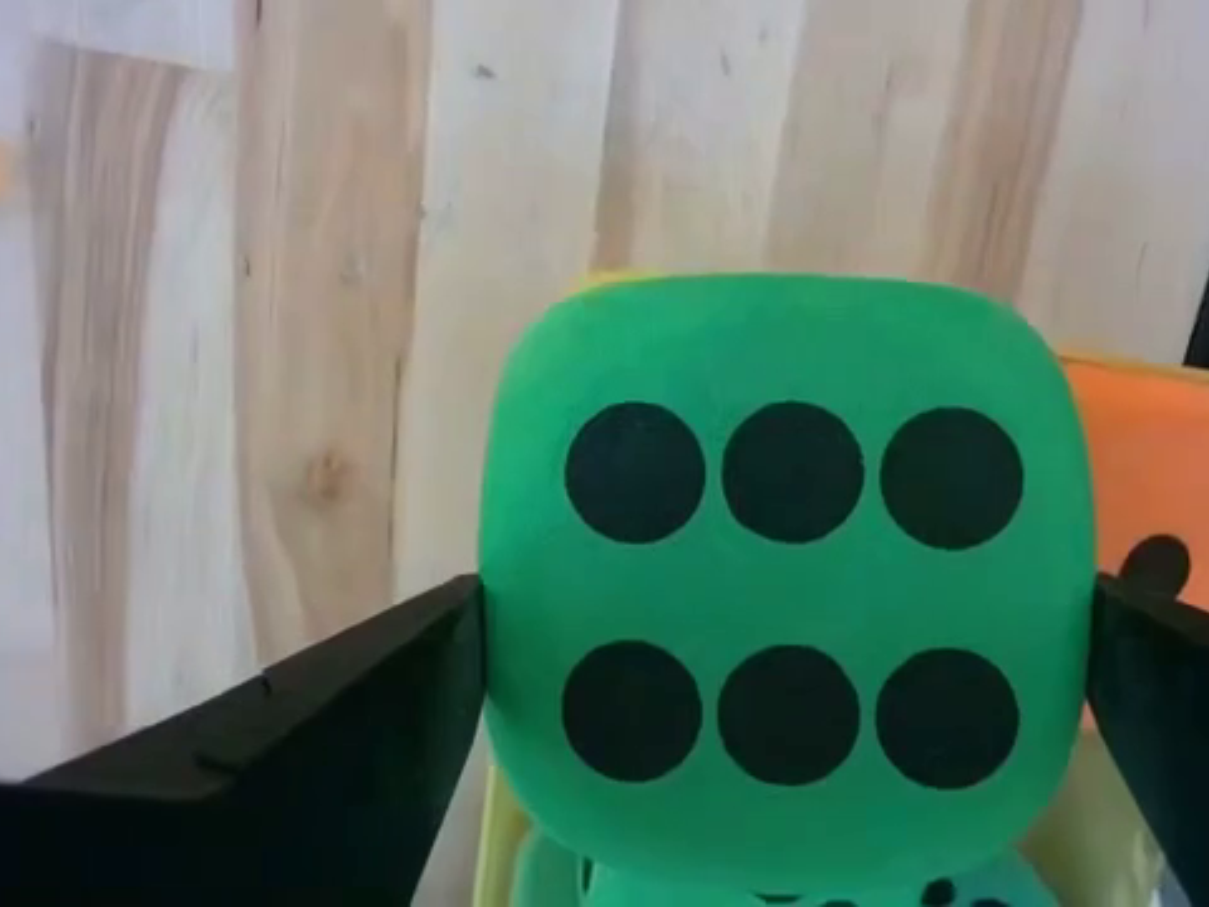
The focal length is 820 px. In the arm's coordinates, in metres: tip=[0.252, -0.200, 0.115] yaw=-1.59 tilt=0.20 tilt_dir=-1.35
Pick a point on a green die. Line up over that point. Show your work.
Green die: at (787, 487)
Spot straight below the gripper: (787, 603)
Gap right in the picture ≈ -0.003 m
Gap up in the picture ≈ 0.020 m
Picture right, in the arm's axes = (cos(yaw), sin(yaw)) = (cos(-1.59), sin(-1.59)) = (-0.019, -1.000)
Picture up, in the arm's axes = (-sin(yaw), cos(yaw)) = (1.000, -0.019)
Move = gap right × picture right + gap up × picture up = -0.003 × (-0.019, -1.000) + 0.020 × (1.000, -0.019) = (0.020, 0.003) m
New position = tip + move = (0.252, -0.200) + (0.020, 0.003) = (0.272, -0.197) m
Distance to move = √(0.020² + 0.003²) = 0.02022 m
Lined up before the move (within 0.02 m)? 0.02022 ≥ 0.02, so no
